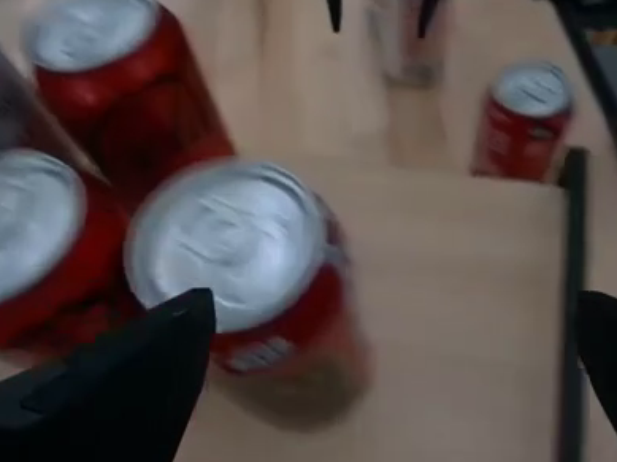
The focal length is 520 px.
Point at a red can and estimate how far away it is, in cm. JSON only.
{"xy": [124, 94], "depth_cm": 19.8}
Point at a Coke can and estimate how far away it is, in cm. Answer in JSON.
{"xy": [410, 53], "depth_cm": 49.7}
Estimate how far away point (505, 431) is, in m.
0.224
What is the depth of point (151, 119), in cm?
20.8
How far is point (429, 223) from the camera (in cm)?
28.3
